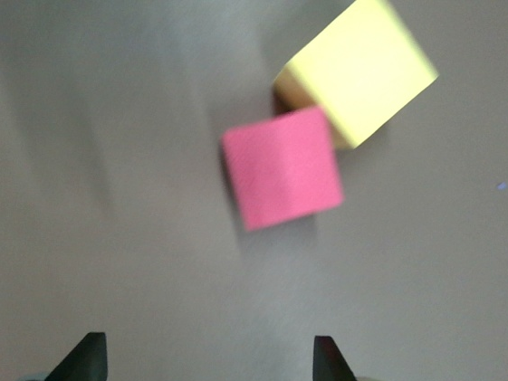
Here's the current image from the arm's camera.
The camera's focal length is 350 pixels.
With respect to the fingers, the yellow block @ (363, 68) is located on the right.
